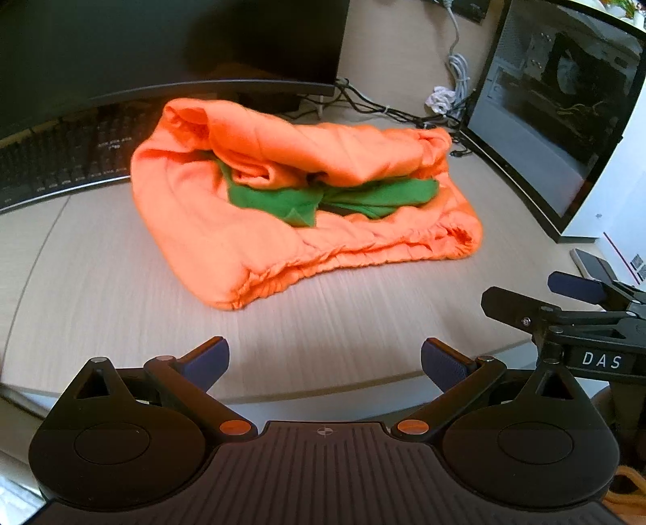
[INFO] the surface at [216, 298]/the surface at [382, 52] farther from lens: the surface at [382, 52]
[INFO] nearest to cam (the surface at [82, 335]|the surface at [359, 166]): the surface at [82, 335]
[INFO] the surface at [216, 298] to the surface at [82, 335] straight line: 0.128 m
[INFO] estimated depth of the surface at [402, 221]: 0.282 m
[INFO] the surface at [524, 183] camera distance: 0.479 m
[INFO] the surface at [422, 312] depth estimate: 0.268 m
